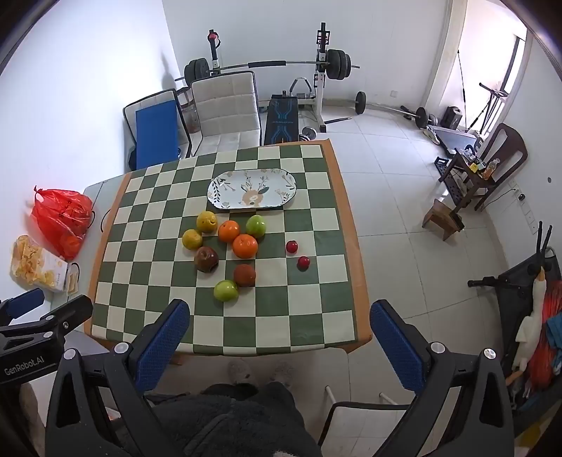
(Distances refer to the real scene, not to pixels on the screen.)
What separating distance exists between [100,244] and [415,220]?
6.145 ft

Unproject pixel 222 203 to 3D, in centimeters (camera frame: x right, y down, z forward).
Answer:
(-16.9, -10.4, 62.7)

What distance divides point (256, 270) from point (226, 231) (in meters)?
0.123

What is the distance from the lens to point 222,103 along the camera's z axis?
3.609 feet

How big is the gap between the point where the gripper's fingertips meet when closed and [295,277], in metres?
0.401

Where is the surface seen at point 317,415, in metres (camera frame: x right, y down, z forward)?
(0.201, 0.941, 0.856)

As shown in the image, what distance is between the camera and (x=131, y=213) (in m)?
0.641

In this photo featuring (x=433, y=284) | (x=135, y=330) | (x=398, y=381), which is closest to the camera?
(x=135, y=330)

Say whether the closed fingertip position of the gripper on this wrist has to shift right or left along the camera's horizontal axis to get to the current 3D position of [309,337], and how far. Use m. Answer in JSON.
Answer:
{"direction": "right", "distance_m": 0.067}

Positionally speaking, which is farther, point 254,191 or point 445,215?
point 445,215

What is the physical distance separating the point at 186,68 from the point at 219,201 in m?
1.664

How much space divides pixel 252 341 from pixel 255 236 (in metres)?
0.262

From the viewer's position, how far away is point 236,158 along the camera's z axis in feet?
2.399

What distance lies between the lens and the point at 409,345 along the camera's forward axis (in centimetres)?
7.0

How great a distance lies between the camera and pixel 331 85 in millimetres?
1946

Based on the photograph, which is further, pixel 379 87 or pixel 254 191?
pixel 379 87

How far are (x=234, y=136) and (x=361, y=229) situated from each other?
1025 millimetres

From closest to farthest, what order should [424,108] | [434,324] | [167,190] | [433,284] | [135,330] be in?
[135,330], [167,190], [434,324], [433,284], [424,108]

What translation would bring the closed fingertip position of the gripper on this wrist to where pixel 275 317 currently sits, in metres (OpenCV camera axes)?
(-0.010, 0.145, 0.351)

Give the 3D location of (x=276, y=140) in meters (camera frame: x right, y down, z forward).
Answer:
(-0.021, -0.798, 1.643)

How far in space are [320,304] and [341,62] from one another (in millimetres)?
1915

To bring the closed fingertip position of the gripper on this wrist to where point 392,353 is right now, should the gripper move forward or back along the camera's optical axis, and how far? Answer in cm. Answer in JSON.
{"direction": "back", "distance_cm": 4.8}

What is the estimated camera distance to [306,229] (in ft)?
1.920

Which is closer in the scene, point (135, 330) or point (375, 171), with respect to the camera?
point (135, 330)

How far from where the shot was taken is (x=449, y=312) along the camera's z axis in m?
1.067

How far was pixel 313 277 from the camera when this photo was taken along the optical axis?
0.523 m

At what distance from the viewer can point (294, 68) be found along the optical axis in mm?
1721
